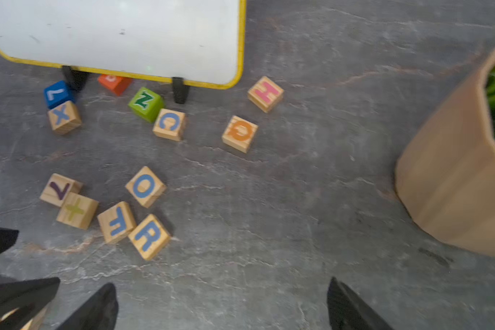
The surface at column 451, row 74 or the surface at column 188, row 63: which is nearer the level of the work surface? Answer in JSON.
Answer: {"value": "surface at column 451, row 74"}
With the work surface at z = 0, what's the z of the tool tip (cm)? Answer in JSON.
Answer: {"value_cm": 14.8}
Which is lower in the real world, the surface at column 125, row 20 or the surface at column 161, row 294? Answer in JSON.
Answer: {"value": "surface at column 161, row 294"}
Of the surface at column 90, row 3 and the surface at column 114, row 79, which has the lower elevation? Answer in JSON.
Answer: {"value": "surface at column 114, row 79"}
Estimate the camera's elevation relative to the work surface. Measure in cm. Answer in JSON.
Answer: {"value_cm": 25.4}
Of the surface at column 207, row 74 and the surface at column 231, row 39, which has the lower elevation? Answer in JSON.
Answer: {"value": "surface at column 207, row 74"}
